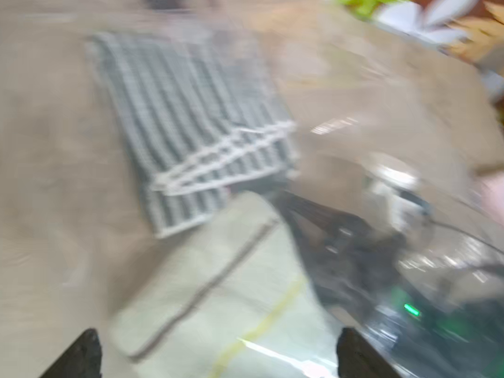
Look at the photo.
Query: distance from camera to the striped towel near (203,117)?
Result: 0.350 m.
